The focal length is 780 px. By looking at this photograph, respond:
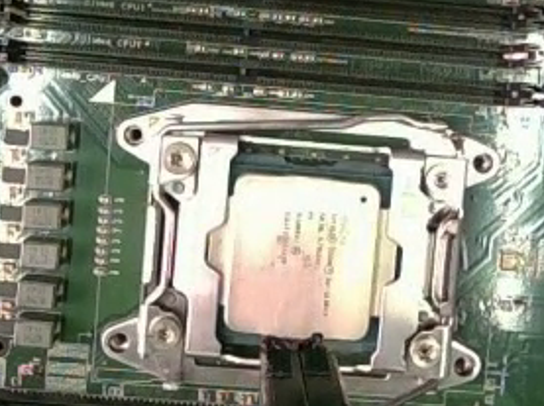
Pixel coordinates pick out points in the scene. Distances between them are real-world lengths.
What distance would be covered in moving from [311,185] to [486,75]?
2.22 inches

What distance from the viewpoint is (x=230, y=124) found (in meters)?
0.21

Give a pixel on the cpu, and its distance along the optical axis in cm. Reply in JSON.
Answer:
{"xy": [301, 252], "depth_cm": 20.8}

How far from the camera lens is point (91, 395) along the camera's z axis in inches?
8.61

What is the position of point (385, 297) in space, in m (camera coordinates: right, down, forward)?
(0.030, 0.024, 0.211)

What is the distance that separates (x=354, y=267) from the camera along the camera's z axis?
0.687ft

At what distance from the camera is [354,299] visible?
0.692 feet

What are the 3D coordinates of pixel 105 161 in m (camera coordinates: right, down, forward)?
(-0.045, -0.011, 0.210)

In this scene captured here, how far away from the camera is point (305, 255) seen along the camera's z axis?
0.683ft

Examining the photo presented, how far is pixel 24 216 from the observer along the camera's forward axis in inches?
8.05

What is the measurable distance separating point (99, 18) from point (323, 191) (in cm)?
7.5

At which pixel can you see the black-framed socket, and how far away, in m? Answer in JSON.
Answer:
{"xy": [173, 285], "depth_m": 0.210}

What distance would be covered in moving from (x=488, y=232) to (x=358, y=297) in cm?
4.1

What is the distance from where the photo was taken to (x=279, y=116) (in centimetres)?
20.9

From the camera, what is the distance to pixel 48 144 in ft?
0.66

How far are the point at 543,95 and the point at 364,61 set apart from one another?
47mm
